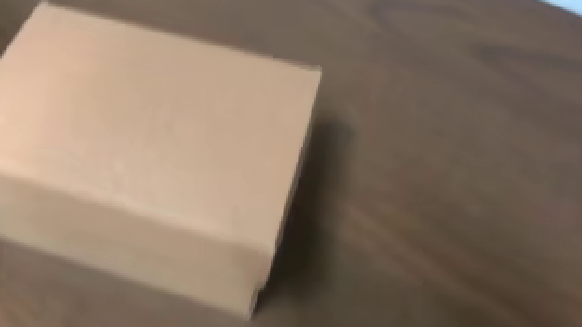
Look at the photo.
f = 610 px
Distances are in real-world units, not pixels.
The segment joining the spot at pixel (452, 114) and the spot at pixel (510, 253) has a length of 0.128 meters.
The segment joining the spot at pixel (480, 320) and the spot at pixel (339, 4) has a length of 0.315 meters.
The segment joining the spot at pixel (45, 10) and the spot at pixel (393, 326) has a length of 0.311 meters.
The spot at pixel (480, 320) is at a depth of 0.423 meters.
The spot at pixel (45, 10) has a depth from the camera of 0.383 meters.
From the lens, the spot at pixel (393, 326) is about 0.410 meters away.
